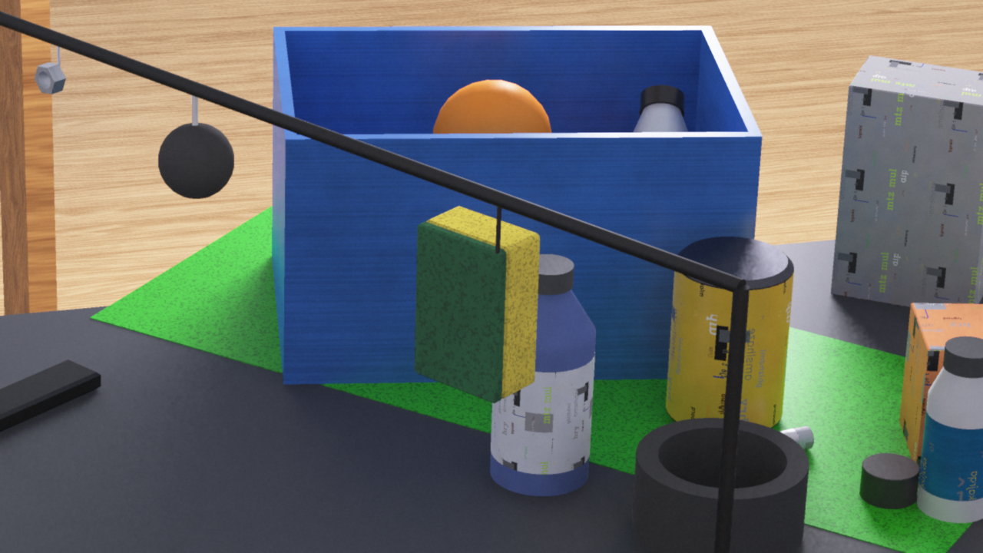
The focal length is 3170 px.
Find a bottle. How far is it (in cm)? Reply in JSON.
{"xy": [954, 436], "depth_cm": 187.6}
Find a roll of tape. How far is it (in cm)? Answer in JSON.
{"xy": [692, 487], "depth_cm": 182.8}
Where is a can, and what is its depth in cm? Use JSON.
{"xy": [711, 329], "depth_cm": 195.5}
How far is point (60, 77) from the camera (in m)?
1.824
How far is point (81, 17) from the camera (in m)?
4.882
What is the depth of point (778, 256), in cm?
197.5
